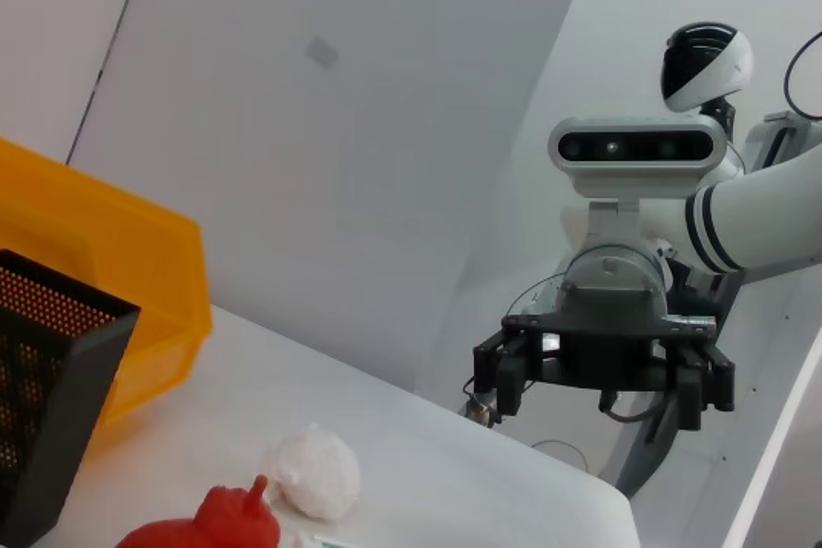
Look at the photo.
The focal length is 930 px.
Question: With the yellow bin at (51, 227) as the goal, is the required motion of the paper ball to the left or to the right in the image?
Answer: Left.

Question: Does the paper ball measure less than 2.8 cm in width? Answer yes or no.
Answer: No.

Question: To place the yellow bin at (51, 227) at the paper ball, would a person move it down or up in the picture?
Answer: Down.

